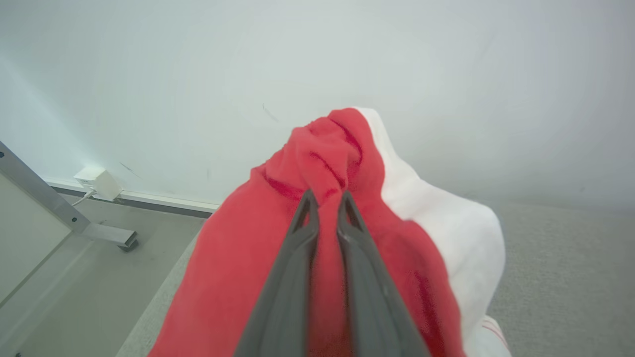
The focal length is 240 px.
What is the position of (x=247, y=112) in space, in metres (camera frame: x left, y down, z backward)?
(0.115, -0.127, -0.394)

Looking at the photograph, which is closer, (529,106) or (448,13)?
(448,13)

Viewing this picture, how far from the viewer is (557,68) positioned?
272 millimetres

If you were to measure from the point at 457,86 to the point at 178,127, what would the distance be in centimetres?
46.3

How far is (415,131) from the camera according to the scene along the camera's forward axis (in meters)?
0.359

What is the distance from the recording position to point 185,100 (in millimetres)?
402

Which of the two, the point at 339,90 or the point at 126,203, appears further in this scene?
the point at 126,203

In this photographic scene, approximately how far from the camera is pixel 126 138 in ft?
1.597

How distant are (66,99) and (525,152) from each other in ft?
2.711

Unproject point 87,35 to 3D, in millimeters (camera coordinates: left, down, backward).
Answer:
(369, -247, -360)

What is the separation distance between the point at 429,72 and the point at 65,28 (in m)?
0.567

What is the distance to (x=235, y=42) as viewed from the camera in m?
0.328

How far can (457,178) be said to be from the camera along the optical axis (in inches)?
15.56

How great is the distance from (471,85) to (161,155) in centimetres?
56.5

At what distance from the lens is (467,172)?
0.384 metres

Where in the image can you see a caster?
(130, 243)

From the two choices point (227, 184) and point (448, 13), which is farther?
point (227, 184)

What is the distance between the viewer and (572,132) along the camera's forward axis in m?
0.312
